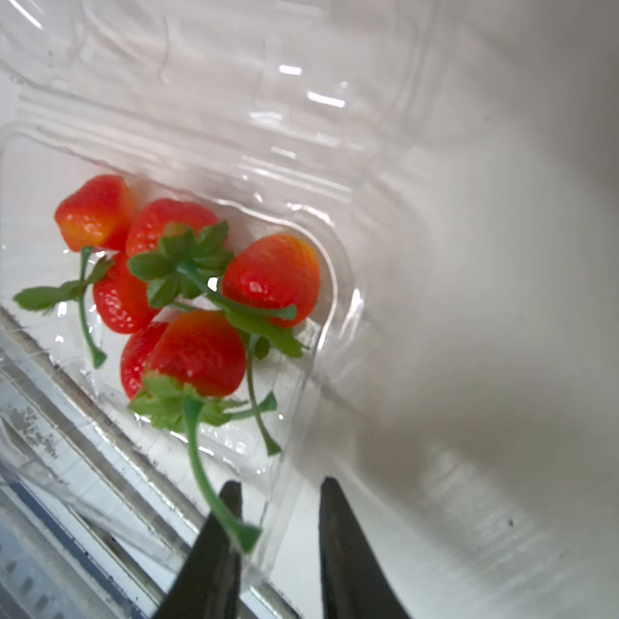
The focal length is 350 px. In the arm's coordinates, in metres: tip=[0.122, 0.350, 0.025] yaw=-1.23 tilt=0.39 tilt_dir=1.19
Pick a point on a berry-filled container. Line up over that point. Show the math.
Berry-filled container: at (199, 230)
Going straight down, the gripper lands at: (287, 457)
Error right in the picture ≈ -0.022 m
Error up in the picture ≈ 0.068 m
Picture right, in the arm's axes = (cos(yaw), sin(yaw)) = (cos(-1.23), sin(-1.23)) = (0.334, -0.942)
Picture up, in the arm's axes = (-sin(yaw), cos(yaw)) = (0.942, 0.334)
Move = error right * picture right + error up * picture up = -0.022 * (0.334, -0.942) + 0.068 * (0.942, 0.334) = (0.057, 0.043) m
Target = tip + move = (0.122, 0.350) + (0.057, 0.043) = (0.179, 0.393) m
Length of the move = sqrt(0.057^2 + 0.043^2) = 0.071 m
Lined up before moving (within 0.02 m)? 0.071 >= 0.02, so no
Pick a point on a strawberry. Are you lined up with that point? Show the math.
Strawberry: at (96, 213)
Going straight down, the gripper lands at: (287, 457)
Error right in the picture ≈ -0.054 m
Error up in the picture ≈ 0.073 m
Picture right, in the arm's axes = (cos(yaw), sin(yaw)) = (cos(-1.23), sin(-1.23)) = (0.334, -0.942)
Picture up, in the arm's axes = (-sin(yaw), cos(yaw)) = (0.942, 0.334)
Move = error right * picture right + error up * picture up = -0.054 * (0.334, -0.942) + 0.073 * (0.942, 0.334) = (0.051, 0.075) m
Target = tip + move = (0.122, 0.350) + (0.051, 0.075) = (0.173, 0.425) m
Length of the move = sqrt(0.051^2 + 0.075^2) = 0.091 m
Lined up (within 0.02 m)? 0.091 >= 0.02, so no
